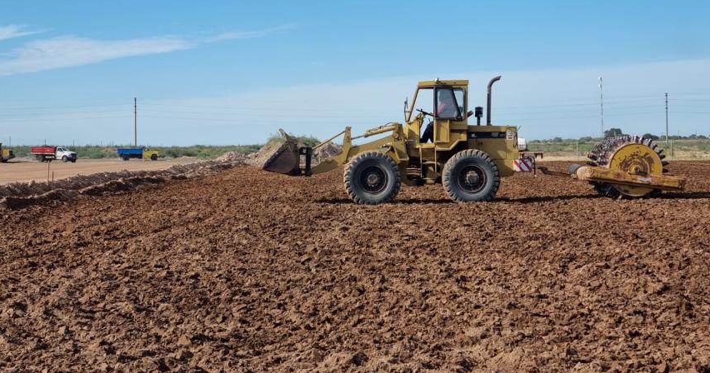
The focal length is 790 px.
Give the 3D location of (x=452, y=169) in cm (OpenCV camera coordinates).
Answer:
(207, -36, 1670)

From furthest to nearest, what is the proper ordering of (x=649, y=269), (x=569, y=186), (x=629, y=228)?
(x=569, y=186), (x=629, y=228), (x=649, y=269)

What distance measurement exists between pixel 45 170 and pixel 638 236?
134ft

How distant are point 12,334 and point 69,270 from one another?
3.11 meters

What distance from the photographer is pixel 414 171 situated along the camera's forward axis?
57.8 feet

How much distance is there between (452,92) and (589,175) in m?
3.50

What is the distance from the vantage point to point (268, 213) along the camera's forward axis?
15.8 metres

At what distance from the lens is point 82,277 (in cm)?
967

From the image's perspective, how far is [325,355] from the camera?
6477 mm

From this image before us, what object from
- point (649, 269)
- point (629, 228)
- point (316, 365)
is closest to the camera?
point (316, 365)

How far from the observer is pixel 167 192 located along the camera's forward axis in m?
23.1

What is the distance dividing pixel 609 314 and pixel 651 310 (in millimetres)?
403

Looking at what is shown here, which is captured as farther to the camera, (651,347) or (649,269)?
(649,269)

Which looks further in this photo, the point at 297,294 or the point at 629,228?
the point at 629,228

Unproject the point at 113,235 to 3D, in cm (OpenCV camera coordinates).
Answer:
(-405, 82, 1327)

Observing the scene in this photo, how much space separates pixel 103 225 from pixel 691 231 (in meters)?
10.2

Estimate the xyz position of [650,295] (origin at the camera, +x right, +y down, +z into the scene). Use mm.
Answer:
(2972, 1102, 7946)

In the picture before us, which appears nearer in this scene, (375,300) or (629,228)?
(375,300)

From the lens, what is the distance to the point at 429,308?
7855 mm

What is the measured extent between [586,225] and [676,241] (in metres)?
2.11

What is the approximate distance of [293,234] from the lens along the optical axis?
1288cm

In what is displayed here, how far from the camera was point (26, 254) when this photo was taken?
11482 mm

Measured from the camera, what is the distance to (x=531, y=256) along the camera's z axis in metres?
10.4
